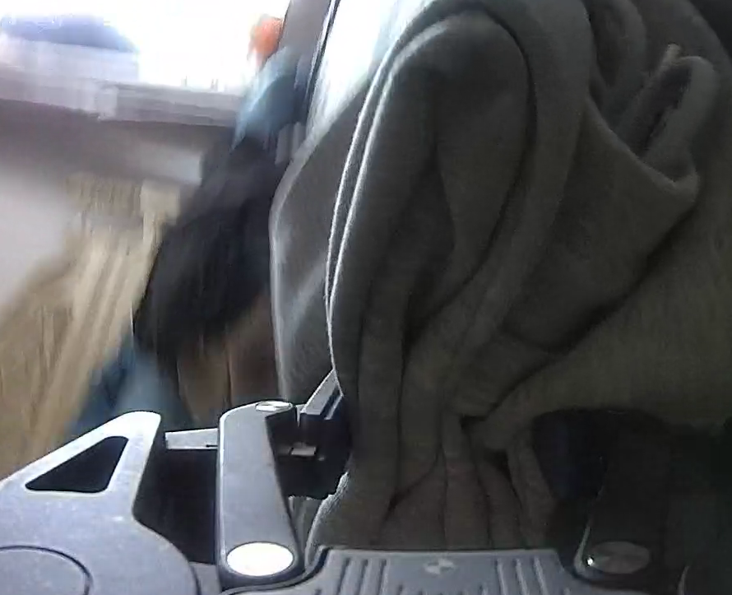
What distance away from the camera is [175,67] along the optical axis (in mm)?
2596

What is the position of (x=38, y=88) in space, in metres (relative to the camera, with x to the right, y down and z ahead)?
(-1.460, -0.857, 2.302)

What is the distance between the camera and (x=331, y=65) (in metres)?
1.238

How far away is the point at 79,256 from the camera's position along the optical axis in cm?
197.4

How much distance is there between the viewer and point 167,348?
96.9 centimetres

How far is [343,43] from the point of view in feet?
3.741

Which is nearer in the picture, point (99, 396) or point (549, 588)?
point (549, 588)

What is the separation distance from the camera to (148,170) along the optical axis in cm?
252.8

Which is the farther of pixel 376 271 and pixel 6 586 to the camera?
pixel 376 271

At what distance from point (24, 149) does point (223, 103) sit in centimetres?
95.7

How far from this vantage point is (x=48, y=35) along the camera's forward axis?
246.5cm

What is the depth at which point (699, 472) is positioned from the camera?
7.1 centimetres

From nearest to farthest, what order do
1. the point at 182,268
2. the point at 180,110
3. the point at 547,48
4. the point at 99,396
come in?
1. the point at 547,48
2. the point at 182,268
3. the point at 99,396
4. the point at 180,110

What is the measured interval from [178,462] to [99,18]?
297.1 cm

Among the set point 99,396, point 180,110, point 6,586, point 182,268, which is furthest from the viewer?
point 180,110

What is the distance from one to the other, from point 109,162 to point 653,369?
273.5 cm

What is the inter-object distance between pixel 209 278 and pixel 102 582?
0.832 metres

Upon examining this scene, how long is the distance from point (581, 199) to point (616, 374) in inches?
1.14

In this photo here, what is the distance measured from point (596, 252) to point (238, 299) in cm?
80.0

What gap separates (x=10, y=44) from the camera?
2.463 metres

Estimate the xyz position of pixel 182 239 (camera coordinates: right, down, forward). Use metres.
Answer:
(-0.273, -0.081, 0.881)

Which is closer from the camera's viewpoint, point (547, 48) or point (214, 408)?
point (547, 48)

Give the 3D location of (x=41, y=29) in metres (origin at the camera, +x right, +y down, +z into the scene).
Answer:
(-1.600, -1.215, 2.448)
